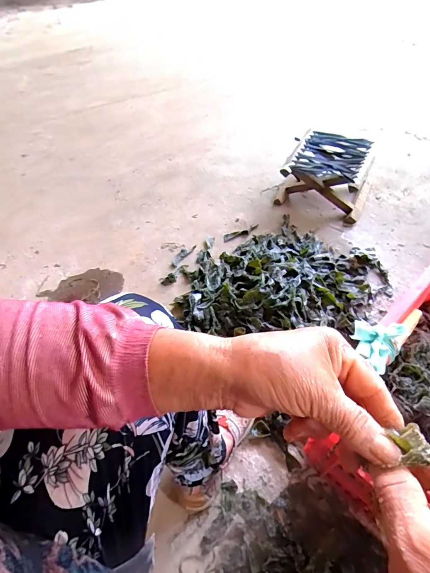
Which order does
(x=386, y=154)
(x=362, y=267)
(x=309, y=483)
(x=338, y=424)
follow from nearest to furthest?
(x=338, y=424)
(x=309, y=483)
(x=362, y=267)
(x=386, y=154)

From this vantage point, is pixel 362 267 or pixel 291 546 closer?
pixel 291 546

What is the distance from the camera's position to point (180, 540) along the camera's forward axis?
1.722 ft

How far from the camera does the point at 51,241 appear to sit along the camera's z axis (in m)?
1.006

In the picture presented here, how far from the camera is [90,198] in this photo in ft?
3.763

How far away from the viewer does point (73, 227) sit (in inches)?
41.76

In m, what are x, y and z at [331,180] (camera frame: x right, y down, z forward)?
(0.350, -0.319, 0.965)

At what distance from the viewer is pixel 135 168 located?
1225mm

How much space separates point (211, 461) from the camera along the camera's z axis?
465mm

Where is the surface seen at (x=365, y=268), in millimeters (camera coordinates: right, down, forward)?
(394, -48, 840)

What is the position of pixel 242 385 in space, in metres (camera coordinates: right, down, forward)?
(0.016, 0.059, 0.191)

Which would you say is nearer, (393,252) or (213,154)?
(393,252)

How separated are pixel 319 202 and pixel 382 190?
0.218 meters

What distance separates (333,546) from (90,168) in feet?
4.592

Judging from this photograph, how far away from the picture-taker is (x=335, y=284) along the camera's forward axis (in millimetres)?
770

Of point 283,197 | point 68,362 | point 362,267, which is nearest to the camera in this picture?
point 68,362

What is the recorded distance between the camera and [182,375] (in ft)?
0.655

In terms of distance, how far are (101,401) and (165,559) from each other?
47.2 centimetres

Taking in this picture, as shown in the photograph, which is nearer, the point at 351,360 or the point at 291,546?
the point at 351,360

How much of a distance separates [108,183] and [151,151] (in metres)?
0.231

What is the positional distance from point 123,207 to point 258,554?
0.992 metres

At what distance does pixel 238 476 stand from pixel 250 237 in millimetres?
615

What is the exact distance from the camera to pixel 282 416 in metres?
0.604
